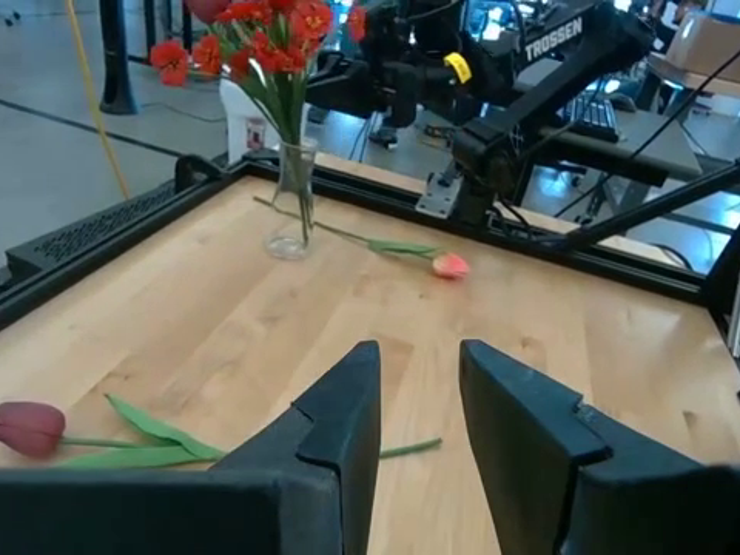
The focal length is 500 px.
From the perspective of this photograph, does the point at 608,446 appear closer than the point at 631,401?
Yes

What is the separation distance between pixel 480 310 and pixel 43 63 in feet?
16.070

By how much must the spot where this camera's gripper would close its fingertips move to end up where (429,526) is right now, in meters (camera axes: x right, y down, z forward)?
(0.033, 0.162, 0.252)

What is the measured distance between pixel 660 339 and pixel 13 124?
372.6 cm

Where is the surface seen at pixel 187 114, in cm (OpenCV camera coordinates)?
(-135.7, -120.9, 371.7)

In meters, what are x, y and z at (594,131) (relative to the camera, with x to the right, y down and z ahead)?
(0.527, -0.342, 1.168)

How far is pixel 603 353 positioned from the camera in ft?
1.891

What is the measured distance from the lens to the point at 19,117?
3.175 metres

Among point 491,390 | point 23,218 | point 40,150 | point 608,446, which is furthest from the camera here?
point 40,150

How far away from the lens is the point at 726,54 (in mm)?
1989

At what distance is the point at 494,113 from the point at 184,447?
0.576 m

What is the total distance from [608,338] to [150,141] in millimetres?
3274

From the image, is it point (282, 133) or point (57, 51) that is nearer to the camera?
point (282, 133)

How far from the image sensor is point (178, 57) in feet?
1.355

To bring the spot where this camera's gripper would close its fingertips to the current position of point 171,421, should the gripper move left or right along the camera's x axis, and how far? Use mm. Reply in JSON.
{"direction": "left", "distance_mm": 170}

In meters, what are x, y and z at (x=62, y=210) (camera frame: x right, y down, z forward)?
(-1.470, -0.320, 2.377)

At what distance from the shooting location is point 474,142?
27.19 inches

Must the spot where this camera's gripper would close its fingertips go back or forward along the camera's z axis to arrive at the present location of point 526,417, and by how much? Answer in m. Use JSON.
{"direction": "back", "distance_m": 0.039}

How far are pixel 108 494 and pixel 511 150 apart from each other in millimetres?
713

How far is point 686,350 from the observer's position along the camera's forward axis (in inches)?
24.01

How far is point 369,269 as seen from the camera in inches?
25.27

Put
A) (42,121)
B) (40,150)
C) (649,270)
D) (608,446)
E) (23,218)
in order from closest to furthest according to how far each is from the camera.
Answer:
(608,446) < (649,270) < (23,218) < (40,150) < (42,121)

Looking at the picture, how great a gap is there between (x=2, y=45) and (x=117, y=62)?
1722mm

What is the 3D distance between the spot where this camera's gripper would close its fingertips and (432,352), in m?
0.425

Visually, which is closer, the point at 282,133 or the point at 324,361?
the point at 324,361

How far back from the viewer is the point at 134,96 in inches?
151.90

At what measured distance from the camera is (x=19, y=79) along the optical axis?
12.283ft
